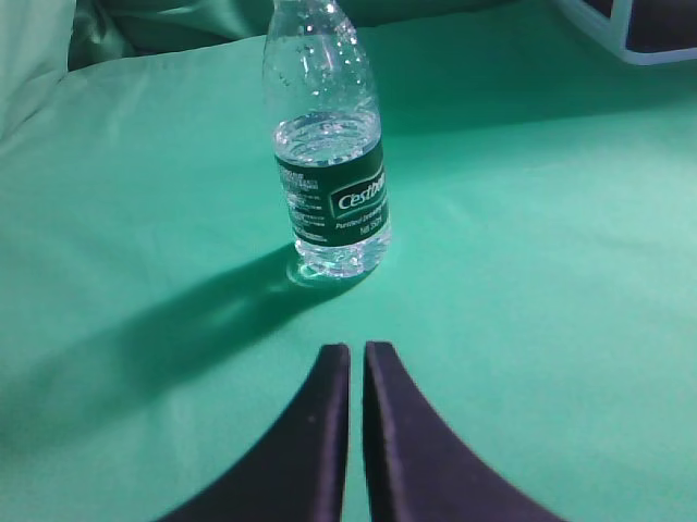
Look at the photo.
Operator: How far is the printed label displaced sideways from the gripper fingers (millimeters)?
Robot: left 9 mm
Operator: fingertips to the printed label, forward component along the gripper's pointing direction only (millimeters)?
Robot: 165 mm
